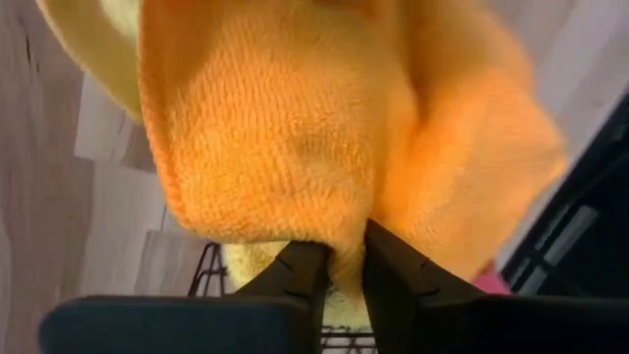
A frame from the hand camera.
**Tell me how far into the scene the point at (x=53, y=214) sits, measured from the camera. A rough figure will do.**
Roughly 18 centimeters

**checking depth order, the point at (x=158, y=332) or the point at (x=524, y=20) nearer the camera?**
The point at (x=158, y=332)

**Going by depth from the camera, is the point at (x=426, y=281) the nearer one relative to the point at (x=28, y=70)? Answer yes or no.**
Yes

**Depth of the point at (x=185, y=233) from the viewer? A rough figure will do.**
Roughly 21 centimeters

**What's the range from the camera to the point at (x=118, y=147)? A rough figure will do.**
Roughly 18 centimeters

